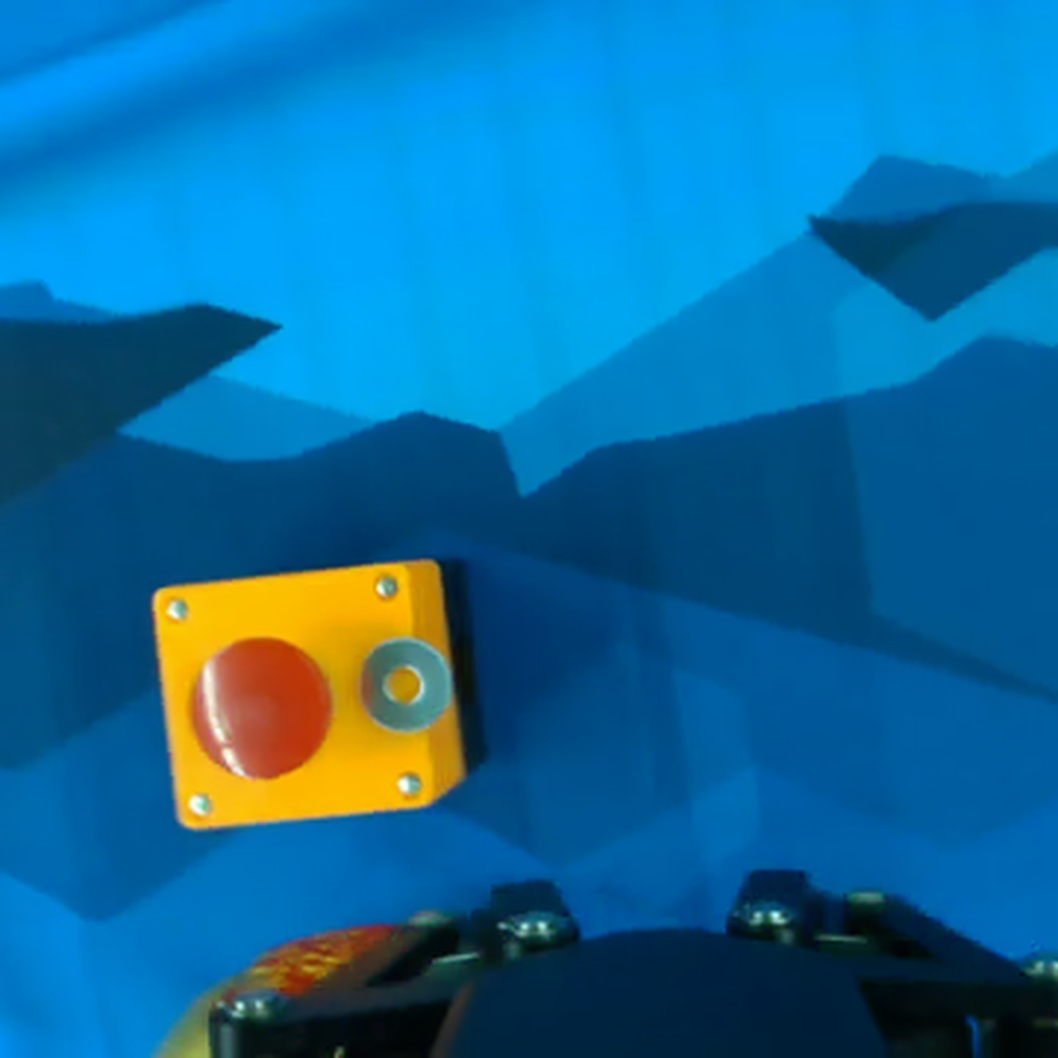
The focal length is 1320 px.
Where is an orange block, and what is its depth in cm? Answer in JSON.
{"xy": [307, 656], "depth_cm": 38.5}
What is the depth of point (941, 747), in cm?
42.3
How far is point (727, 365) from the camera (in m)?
0.432
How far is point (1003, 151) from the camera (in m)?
0.409
